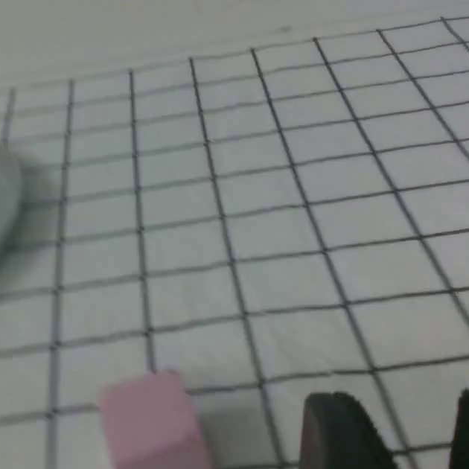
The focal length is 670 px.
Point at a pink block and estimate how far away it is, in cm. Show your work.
Pixel: (158, 439)
Endpoints: (109, 456), (201, 425)
Span in pixels = √((201 - 109)² + (456 - 425)²) = 97 px
True span ≈ 3.5 cm
Distance from the camera = focal length · true span / span in pixels = 670 · 3.5 / 97 = 24.2 cm
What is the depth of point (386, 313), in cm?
31.5
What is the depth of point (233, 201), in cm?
39.8
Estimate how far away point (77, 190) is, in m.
0.435
